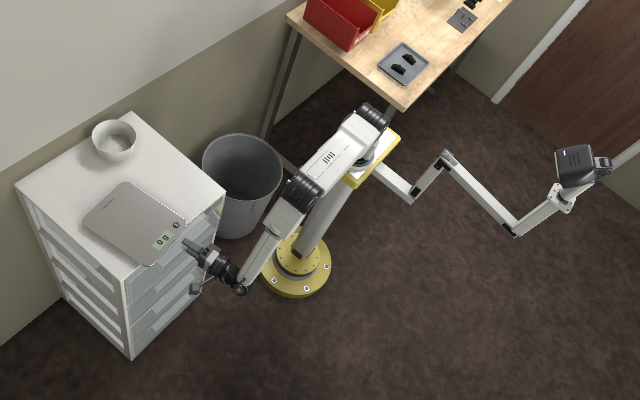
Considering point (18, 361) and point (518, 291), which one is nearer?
point (18, 361)

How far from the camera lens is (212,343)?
2.083 meters

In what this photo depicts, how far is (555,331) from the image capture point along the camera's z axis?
2614 millimetres

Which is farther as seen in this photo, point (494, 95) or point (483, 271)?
point (494, 95)

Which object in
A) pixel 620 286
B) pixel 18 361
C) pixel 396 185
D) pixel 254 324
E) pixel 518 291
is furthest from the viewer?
pixel 620 286

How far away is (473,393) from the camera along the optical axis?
2.306 meters

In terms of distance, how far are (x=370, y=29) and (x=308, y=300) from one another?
4.006ft

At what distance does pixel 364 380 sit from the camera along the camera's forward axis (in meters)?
2.190

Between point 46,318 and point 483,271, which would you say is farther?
point 483,271

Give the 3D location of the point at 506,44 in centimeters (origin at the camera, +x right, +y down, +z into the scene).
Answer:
(118.4, -98.8, 313.7)

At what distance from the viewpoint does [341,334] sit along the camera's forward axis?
226.6cm

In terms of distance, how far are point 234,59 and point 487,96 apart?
2195 mm

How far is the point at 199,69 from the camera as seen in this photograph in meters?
1.675

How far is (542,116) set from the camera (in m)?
3.292

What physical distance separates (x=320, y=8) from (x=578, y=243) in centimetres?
216.3

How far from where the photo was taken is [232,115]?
218.4 cm

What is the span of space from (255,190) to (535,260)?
1.644 meters

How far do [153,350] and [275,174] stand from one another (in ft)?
2.913

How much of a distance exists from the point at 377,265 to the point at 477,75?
167.6cm

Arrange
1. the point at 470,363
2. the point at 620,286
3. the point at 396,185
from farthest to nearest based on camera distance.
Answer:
the point at 620,286 > the point at 470,363 > the point at 396,185

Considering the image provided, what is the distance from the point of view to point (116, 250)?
1274 millimetres

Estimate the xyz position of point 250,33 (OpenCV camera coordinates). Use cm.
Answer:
(-25.3, -60.7, 180.0)

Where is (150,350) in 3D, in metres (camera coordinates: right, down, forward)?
(-0.686, 0.609, 2.000)
